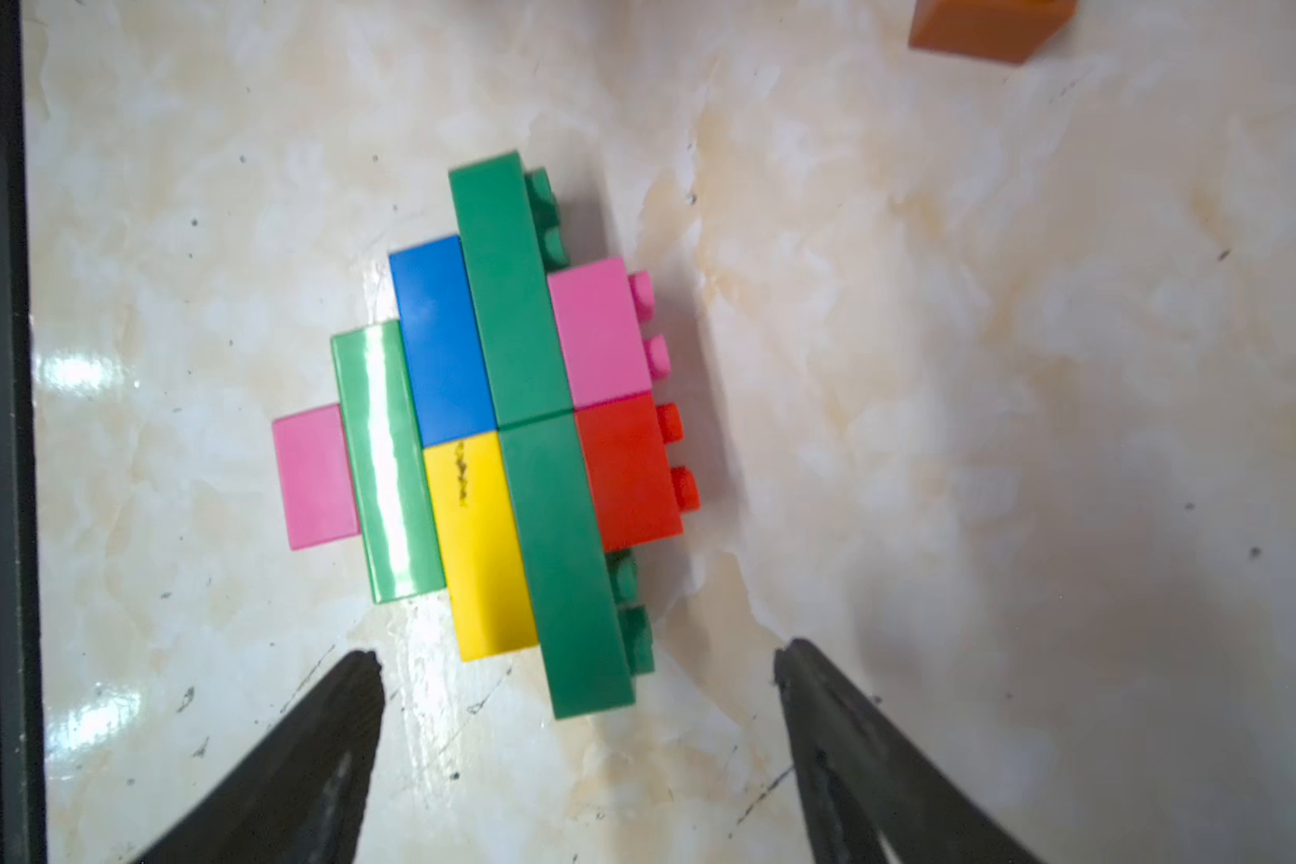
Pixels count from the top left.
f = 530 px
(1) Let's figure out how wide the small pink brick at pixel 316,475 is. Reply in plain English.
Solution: It measures about 19 millimeters.
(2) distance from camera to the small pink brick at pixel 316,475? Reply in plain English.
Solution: 133 millimeters.
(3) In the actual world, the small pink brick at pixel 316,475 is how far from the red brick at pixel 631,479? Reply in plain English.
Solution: 80 millimeters or so.
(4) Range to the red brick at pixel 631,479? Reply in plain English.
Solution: It's 125 millimeters away.
